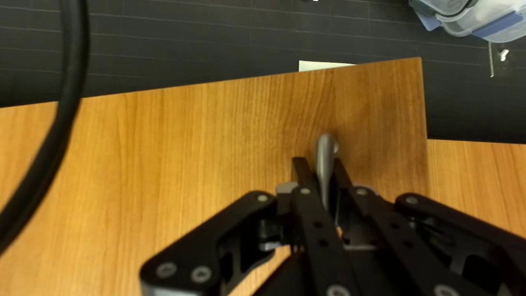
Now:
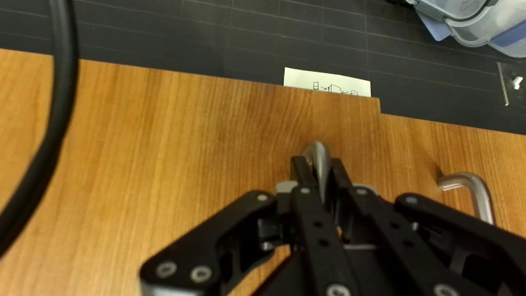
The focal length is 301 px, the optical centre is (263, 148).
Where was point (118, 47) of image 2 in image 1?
[163, 56]
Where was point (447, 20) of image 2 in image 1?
[436, 15]
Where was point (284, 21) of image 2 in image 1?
[297, 17]
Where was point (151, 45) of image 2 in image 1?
[188, 51]
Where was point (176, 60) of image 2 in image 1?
[210, 63]
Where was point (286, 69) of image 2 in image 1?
[300, 62]
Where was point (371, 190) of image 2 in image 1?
on the gripper
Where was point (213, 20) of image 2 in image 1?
[236, 23]
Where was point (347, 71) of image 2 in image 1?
[352, 58]
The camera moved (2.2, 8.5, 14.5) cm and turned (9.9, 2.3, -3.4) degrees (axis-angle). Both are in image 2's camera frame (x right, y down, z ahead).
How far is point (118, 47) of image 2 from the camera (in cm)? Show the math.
Match in image 1: (163, 56)
Lens distortion: small
With the camera's turn undone = (163, 56) rotated by (-9.9, -2.3, 3.4) degrees = (158, 104)
Disparity in y = 104 - 47 = 57 px
Pixels from centre = 104 - 148 = -44 px
Depth = (focal length * move down - pixels from centre * move ahead) / disparity = (301 * 8.5 - (-44) * 14.5) / 57 = (2558.5 - (-638)) / 57 = 3196.5 / 57 = 56.1 cm
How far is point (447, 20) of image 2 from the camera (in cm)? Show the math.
Match in image 1: (436, 15)
Lens distortion: small
With the camera's turn undone = (436, 15) rotated by (-9.9, -2.3, 3.4) degrees = (417, 84)
Disparity in y = 84 - 20 = 64 px
Pixels from centre = 84 - 148 = -64 px
Depth = (focal length * move down - pixels from centre * move ahead) / disparity = (301 * 8.5 - (-64) * 14.5) / 64 = (2558.5 - (-928)) / 64 = 3486.5 / 64 = 54.5 cm
